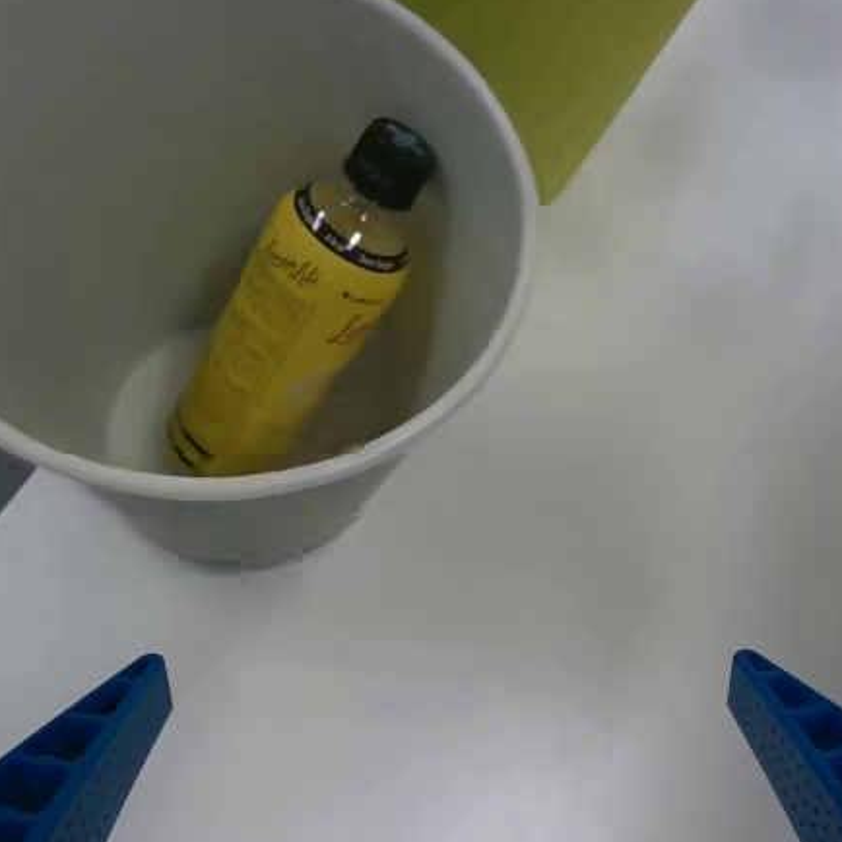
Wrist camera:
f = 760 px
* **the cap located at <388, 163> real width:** 29 mm
